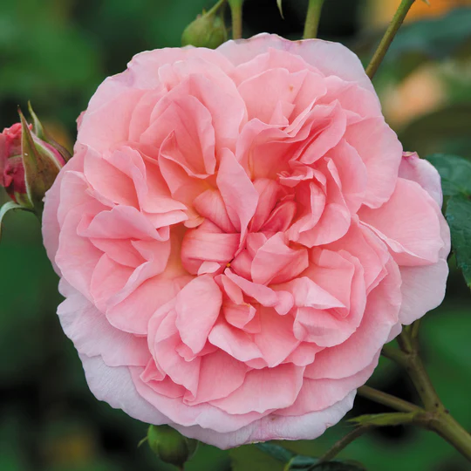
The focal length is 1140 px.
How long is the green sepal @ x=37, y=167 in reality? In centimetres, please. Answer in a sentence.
That's around 2.6 centimeters.
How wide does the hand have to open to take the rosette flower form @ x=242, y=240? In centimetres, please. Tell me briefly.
roughly 9.4 centimeters
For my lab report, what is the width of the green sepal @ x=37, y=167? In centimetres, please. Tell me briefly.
Roughly 0.9 centimeters.
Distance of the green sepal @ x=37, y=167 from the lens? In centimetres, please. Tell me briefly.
About 28.9 centimeters from the camera.
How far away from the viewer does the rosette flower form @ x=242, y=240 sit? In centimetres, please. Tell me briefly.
Looks like 27.0 centimeters.
